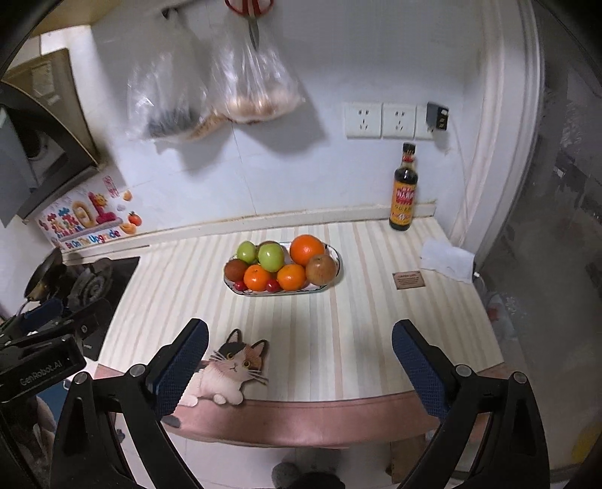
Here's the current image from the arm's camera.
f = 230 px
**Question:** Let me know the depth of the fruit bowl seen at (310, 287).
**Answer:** Relative to the camera, the fruit bowl seen at (310, 287) sits at a depth of 50.2 cm.

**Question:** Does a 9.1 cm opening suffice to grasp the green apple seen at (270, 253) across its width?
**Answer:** yes

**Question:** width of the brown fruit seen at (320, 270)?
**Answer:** The brown fruit seen at (320, 270) has a width of 6.1 cm.

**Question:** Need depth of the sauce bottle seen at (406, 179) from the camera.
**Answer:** Looking through the camera, the sauce bottle seen at (406, 179) is about 49.9 cm away.

